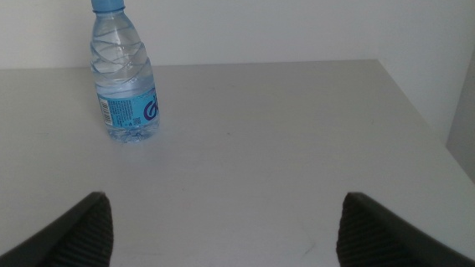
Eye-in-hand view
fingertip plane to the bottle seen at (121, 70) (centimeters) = 28
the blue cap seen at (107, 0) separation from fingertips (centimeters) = 30
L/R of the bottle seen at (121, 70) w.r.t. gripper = left
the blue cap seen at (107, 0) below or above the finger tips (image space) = above
